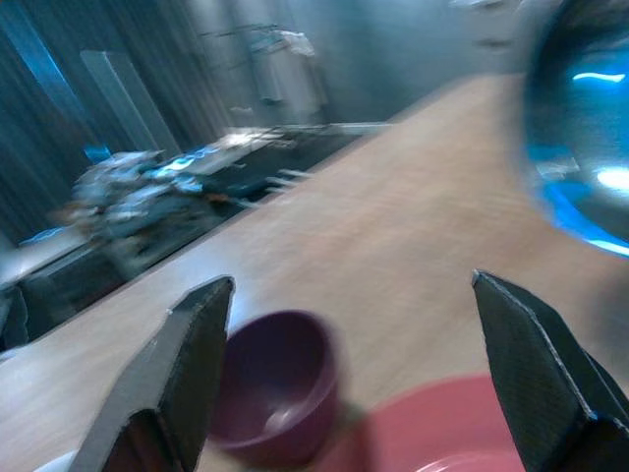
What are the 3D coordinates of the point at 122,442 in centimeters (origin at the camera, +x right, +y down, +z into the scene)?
(-3.0, 3.2, 6.0)

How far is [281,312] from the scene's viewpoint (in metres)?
0.266

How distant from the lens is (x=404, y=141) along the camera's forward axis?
73.9 cm

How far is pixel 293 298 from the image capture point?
39.7 cm

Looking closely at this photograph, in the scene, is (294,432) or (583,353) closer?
(583,353)

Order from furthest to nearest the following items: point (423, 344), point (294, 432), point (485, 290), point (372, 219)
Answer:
point (372, 219)
point (423, 344)
point (294, 432)
point (485, 290)

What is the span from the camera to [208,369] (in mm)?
86

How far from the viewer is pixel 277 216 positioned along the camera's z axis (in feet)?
1.956

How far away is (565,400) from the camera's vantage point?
0.068 metres

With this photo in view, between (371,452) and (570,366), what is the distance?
16.9cm

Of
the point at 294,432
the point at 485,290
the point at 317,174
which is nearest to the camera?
the point at 485,290

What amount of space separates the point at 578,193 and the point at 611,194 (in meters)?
0.016

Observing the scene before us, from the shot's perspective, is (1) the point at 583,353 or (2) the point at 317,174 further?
(2) the point at 317,174

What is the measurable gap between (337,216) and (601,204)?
0.333 meters

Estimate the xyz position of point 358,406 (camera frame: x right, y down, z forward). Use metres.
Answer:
(0.025, 0.108, 0.249)

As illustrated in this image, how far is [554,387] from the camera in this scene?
0.233ft

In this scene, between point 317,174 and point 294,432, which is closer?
point 294,432

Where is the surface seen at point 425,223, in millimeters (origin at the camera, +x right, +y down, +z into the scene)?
(117, -12, 440)

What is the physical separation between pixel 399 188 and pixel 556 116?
302 mm

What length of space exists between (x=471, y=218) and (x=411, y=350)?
0.623 ft

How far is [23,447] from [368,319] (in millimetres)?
308

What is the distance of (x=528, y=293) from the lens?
0.089 m

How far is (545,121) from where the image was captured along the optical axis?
242mm
